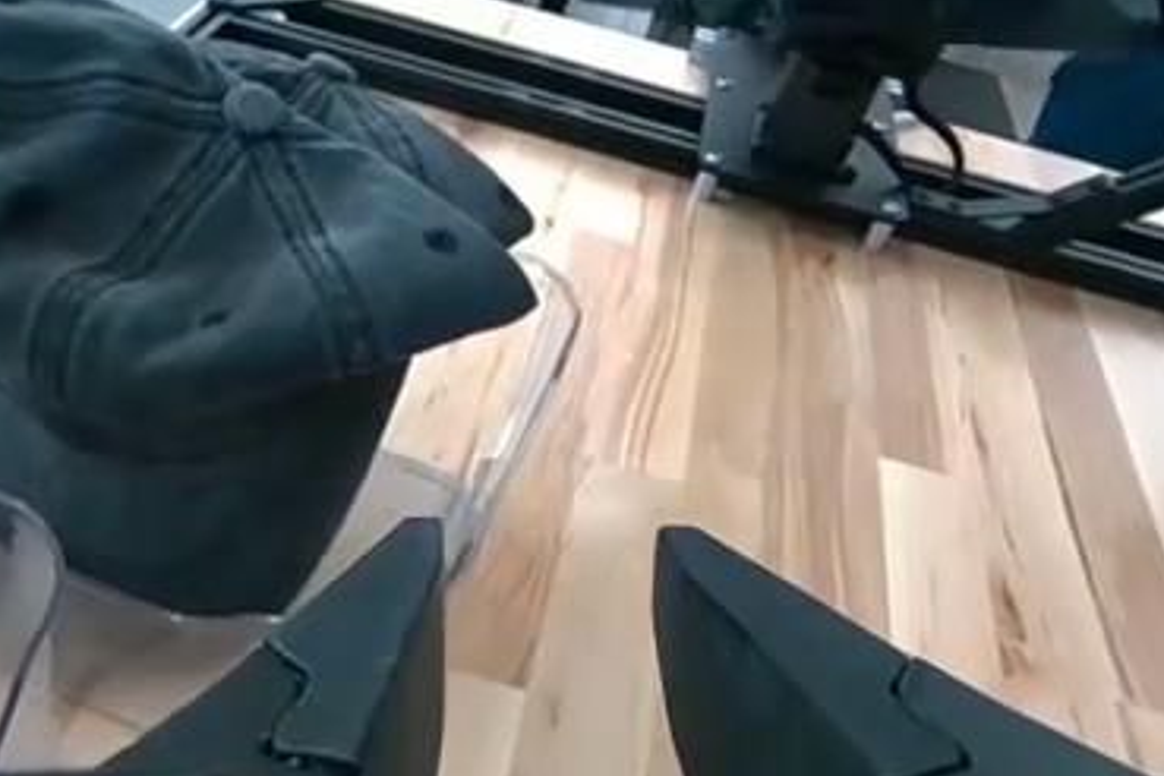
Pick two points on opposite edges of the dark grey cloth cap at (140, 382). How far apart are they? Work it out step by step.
True size ~ 16.7 cm
Opposite edges: (78, 569), (251, 51)
Apparent size = sqrt((251 - 78)**2 + (569 - 51)**2) = 546 px
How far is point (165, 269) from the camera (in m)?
0.272
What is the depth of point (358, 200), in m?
0.283
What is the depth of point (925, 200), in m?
0.625
